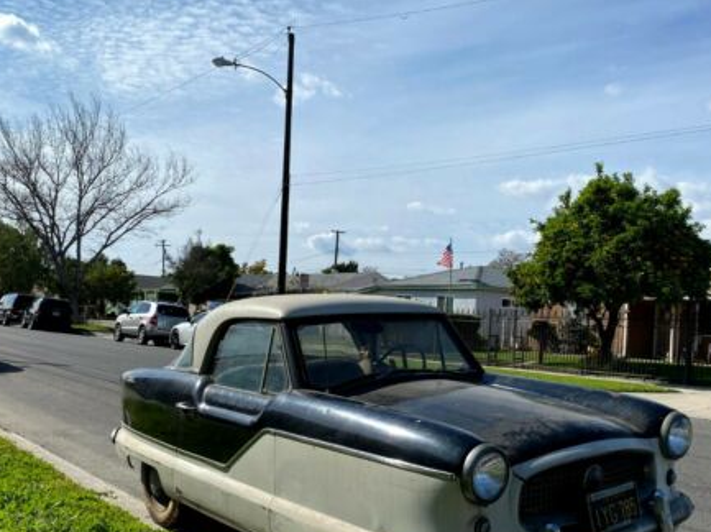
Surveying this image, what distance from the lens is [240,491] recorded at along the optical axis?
14.6ft

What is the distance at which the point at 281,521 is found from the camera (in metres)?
4.10

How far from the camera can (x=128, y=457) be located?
19.6 ft

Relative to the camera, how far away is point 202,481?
4840 mm

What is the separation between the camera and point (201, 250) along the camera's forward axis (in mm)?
67616

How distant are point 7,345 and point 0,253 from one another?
4991 centimetres

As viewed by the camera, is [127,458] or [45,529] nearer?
[45,529]

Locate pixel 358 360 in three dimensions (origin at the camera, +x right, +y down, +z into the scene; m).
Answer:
(0.02, 0.54, 4.68)

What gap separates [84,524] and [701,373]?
20.6 meters

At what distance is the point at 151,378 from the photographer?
566cm

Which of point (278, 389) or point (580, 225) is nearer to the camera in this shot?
point (278, 389)

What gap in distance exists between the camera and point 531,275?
2269 centimetres

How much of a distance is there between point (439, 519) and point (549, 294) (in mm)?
19344

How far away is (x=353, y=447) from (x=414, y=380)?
1063 millimetres

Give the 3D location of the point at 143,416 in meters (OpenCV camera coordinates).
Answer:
(-1.45, 1.04, 5.75)

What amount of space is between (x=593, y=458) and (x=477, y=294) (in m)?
40.6

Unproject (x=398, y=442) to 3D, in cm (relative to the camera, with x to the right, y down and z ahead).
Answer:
(18, 76, 351)

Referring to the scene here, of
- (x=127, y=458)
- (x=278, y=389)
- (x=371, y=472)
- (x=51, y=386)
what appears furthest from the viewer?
(x=51, y=386)

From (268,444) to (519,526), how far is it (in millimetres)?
1437

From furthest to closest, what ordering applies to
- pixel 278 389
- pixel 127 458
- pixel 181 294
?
pixel 181 294, pixel 127 458, pixel 278 389

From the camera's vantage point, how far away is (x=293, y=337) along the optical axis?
4596 millimetres

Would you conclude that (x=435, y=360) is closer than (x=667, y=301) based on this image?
Yes

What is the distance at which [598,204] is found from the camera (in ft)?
73.2
